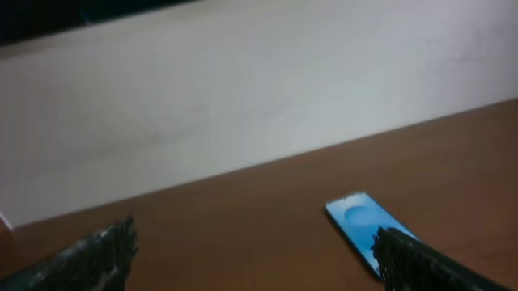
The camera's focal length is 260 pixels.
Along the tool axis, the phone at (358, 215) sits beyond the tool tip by 236 millimetres.
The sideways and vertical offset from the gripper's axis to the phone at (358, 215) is 149 millimetres to the right and 194 millimetres down.
